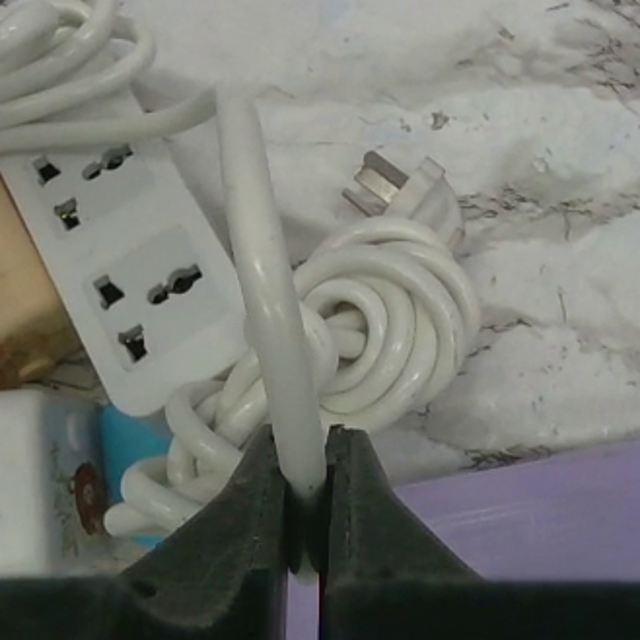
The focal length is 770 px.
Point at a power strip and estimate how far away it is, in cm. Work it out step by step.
Location: (117, 255)
Edges: (59, 293), (207, 223)
Apparent size = √((207 − 59)² + (293 − 223)²) = 164 px
Real size ≈ 4.8 cm
Distance = focal length × real size ÷ apparent size = 770 × 4.8 ÷ 164 = 22.5 cm
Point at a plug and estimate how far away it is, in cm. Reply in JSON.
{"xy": [397, 185], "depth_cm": 27.5}
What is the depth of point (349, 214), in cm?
28.2
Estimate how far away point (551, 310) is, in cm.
27.7
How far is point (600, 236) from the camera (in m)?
0.280
